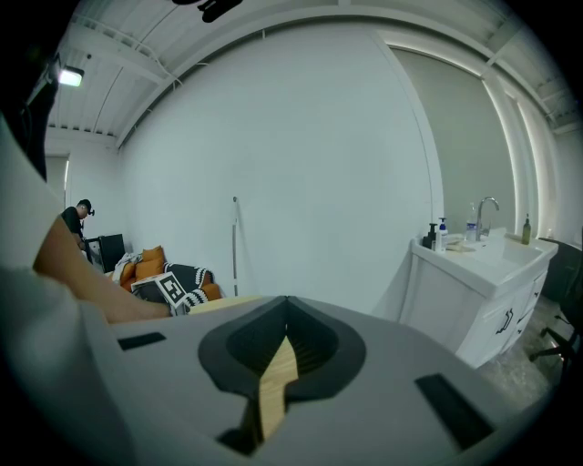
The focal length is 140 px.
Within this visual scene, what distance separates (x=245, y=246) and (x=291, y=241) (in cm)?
30.1

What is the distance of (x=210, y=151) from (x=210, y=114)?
0.333 meters

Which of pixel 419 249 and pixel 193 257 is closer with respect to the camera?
pixel 419 249

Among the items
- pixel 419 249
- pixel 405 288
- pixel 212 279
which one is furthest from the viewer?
pixel 212 279

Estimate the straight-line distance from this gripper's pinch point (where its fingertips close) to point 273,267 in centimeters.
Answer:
72.4

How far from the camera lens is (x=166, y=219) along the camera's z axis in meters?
1.017

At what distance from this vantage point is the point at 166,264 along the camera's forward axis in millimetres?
1040

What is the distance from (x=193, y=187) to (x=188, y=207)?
6.46 inches

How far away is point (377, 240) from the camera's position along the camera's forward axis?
25.37 inches

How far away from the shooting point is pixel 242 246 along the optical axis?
837 millimetres

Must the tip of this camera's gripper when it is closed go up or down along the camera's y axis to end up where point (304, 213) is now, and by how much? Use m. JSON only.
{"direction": "up", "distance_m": 0.147}

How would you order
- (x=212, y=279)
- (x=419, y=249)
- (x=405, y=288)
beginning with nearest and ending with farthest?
(x=419, y=249)
(x=405, y=288)
(x=212, y=279)

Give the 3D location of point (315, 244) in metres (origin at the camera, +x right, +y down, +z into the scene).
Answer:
(0.129, 0.069, 0.726)

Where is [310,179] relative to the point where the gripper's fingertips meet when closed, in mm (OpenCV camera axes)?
(103, -320, 575)

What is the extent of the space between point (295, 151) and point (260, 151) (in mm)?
205

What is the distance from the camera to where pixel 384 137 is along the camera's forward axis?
0.552m

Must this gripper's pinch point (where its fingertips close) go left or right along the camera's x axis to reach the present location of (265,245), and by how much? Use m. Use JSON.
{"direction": "left", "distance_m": 0.145}

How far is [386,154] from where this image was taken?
1.857 ft

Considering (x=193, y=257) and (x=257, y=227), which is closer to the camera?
(x=257, y=227)

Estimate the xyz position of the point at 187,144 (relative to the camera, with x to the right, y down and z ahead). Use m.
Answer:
(-0.842, -0.706, 0.845)

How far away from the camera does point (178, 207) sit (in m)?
0.945

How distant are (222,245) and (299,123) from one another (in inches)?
34.98

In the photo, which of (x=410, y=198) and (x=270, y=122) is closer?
(x=410, y=198)

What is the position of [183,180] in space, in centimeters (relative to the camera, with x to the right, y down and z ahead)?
(-85.7, -40.4, 89.5)

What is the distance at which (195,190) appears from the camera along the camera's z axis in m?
0.875

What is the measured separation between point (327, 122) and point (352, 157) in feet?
0.779

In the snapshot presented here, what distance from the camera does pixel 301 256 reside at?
0.753 meters
